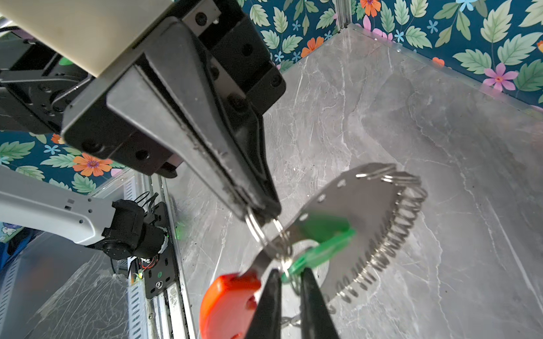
- Which one's nearer, the surface at (127, 242) or the surface at (85, 290)?
- The surface at (127, 242).
- Along the viewing direction, how far away is the surface at (179, 282)? Roughly is fine.
- About 480 mm.
- What's the range from the camera to the surface at (484, 78)? Roughly is fine.
- About 422 mm.
- Is it the case that the surface at (347, 44) is closer to the camera than the surface at (56, 14)? (Y/N)
- N.
- How far away from the viewer does the surface at (347, 326) sit? Roughly is fine.
- About 337 mm.
